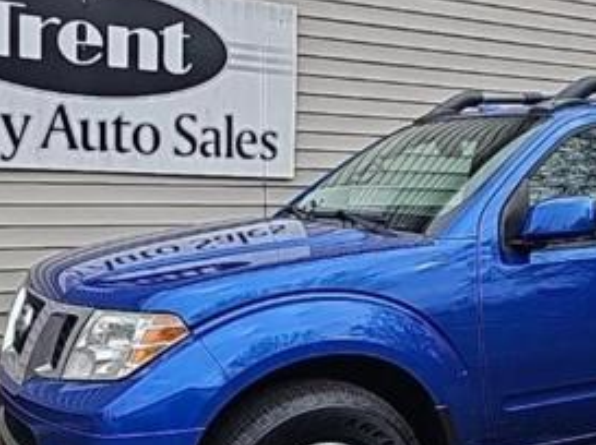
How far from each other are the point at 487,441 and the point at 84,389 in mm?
1412

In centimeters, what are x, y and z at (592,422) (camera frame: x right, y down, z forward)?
(115, 78, 368)

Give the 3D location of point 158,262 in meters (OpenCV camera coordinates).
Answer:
(-0.46, 0.14, 3.42)

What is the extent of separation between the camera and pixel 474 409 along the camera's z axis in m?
3.39

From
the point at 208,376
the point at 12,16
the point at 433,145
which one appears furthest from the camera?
the point at 12,16

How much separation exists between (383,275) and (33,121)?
2.74 meters

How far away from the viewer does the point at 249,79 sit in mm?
5867

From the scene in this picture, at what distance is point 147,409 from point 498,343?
4.07 ft

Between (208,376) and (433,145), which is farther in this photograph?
(433,145)

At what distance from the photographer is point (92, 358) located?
3130 mm

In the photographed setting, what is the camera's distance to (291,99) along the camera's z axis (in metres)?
6.00

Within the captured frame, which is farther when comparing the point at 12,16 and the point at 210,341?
the point at 12,16

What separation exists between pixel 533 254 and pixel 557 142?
49cm

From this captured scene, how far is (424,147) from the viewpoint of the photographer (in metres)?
4.19

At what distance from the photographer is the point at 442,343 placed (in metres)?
3.32

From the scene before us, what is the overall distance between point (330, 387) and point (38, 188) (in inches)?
108

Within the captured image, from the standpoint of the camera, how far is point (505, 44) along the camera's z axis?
664 centimetres

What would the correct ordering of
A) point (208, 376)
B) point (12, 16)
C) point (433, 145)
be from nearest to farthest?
point (208, 376) → point (433, 145) → point (12, 16)

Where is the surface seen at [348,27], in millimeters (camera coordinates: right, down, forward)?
(318, -1200, 6100)

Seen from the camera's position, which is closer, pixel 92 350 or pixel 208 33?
pixel 92 350

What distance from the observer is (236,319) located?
10.1 ft

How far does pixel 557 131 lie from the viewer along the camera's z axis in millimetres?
3718

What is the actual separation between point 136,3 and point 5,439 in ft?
9.11
